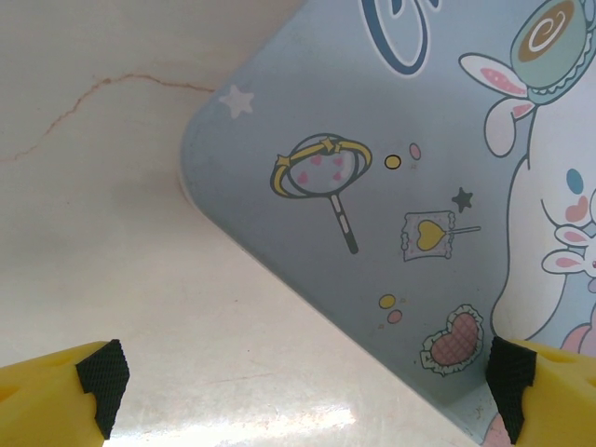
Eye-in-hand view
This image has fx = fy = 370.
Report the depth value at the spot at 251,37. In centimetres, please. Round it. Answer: 14 centimetres.
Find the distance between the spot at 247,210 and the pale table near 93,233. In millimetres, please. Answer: 78 millimetres.
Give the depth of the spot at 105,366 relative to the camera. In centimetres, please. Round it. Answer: 9 centimetres.
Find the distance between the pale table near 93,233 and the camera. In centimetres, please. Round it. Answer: 13 centimetres.
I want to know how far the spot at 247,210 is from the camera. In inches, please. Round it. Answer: 3 inches.
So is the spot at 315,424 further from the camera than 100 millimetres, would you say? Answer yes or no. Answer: Yes.
